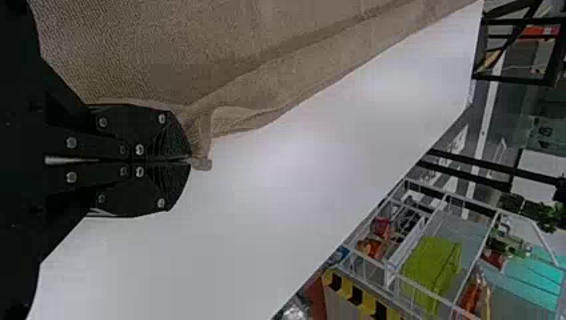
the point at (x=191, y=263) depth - 32.7 centimetres
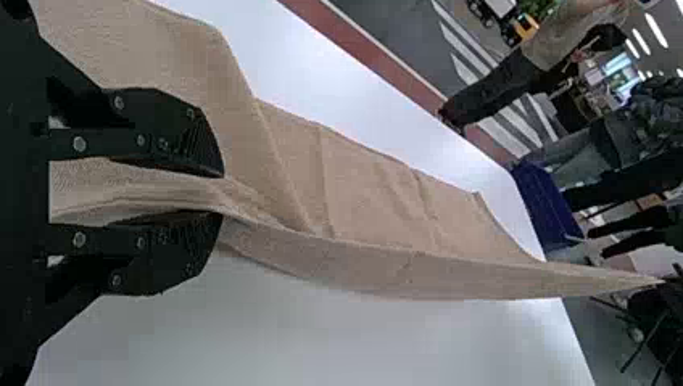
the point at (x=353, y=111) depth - 53.6 centimetres
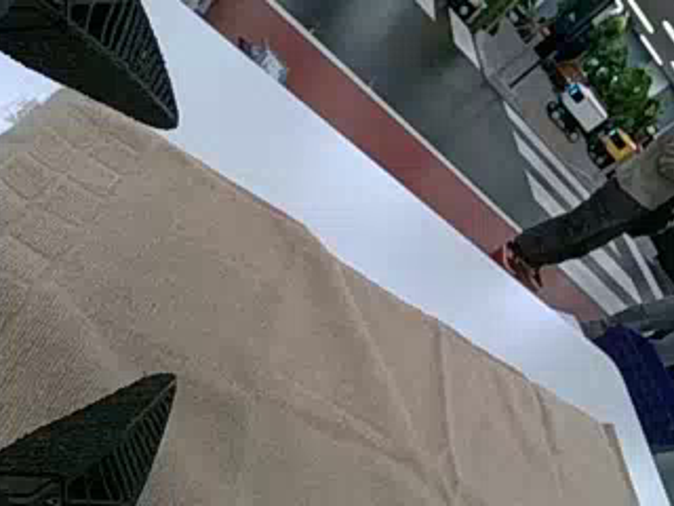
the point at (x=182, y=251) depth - 34.0 centimetres
